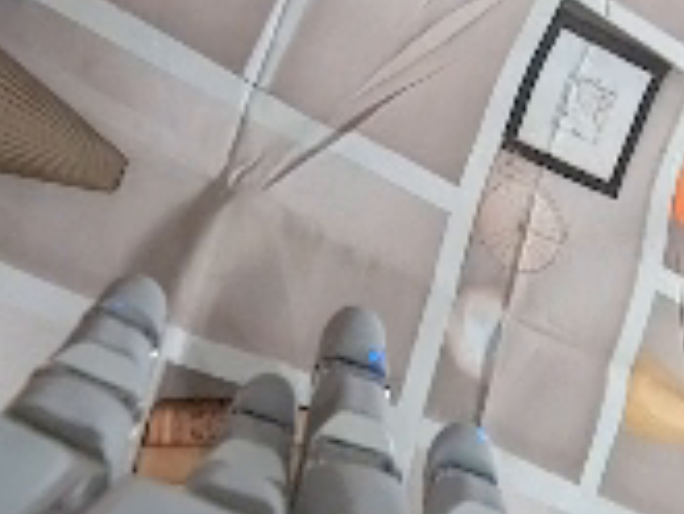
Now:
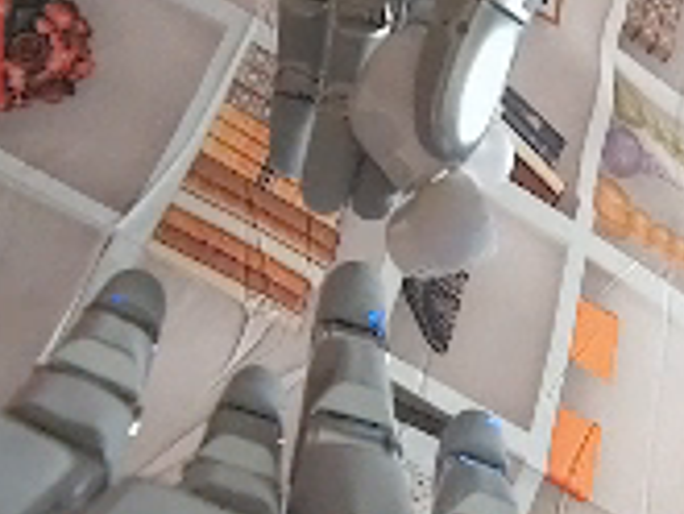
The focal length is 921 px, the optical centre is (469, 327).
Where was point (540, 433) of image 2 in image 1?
out of view
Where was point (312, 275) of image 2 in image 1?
out of view
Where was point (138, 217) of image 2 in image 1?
out of view
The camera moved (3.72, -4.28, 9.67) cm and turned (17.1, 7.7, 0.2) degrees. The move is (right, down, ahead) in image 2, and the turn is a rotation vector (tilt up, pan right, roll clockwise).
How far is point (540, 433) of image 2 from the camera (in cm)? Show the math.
Match in image 1: out of view, so can't triangulate
Depth by eye ≈ 64.8 cm
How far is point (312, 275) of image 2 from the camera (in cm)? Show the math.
Match in image 1: out of view, so can't triangulate
Depth by eye ≈ 60.2 cm
